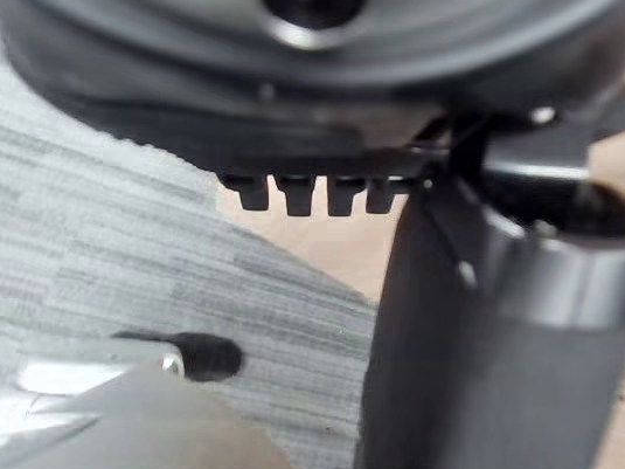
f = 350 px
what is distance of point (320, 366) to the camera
0.621 metres

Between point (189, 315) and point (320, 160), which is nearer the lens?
point (320, 160)

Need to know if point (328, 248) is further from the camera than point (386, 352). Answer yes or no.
yes

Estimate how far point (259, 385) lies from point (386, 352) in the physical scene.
0.576 metres

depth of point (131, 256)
0.571 metres

